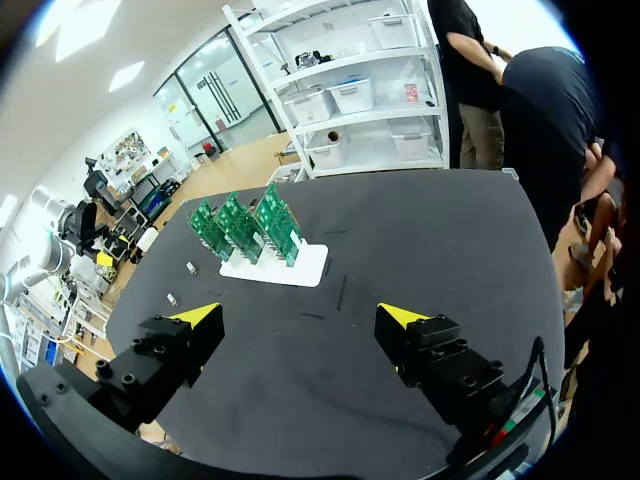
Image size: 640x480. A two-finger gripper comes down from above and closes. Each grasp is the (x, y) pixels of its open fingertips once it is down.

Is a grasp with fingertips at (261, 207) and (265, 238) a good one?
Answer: Yes

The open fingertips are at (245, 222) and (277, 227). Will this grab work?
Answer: Yes

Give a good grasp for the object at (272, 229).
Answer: [[256, 235], [279, 194]]

